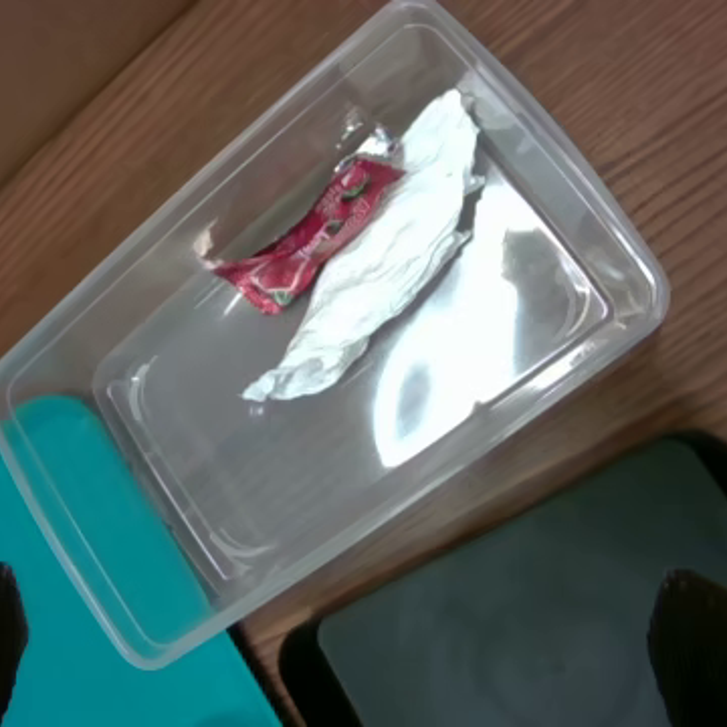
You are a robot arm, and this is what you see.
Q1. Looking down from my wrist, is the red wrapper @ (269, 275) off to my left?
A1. yes

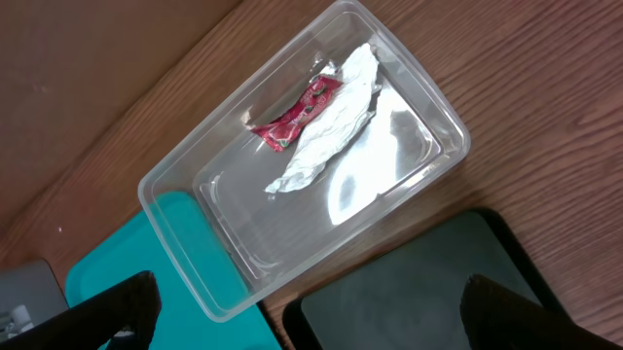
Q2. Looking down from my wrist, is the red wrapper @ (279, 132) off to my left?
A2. yes

